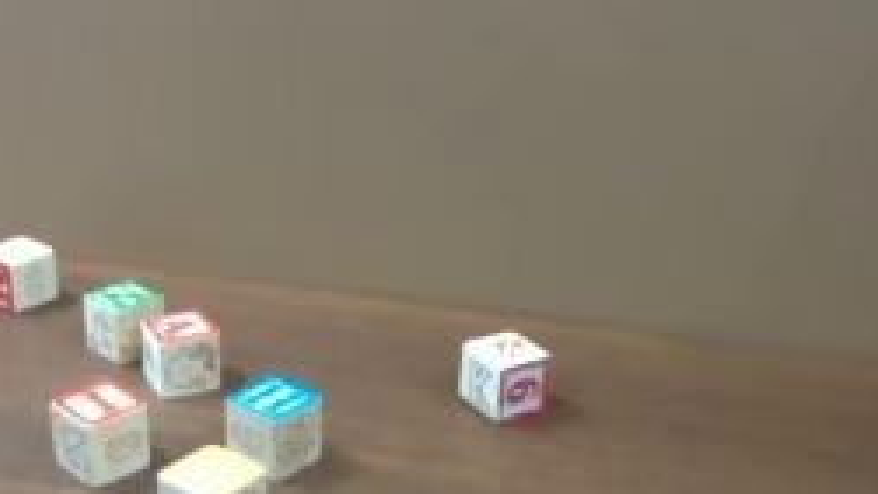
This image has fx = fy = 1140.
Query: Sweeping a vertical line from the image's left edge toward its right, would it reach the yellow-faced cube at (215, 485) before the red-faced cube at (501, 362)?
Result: Yes.
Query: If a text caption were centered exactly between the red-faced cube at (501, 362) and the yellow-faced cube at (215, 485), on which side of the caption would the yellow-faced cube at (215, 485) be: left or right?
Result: Left.
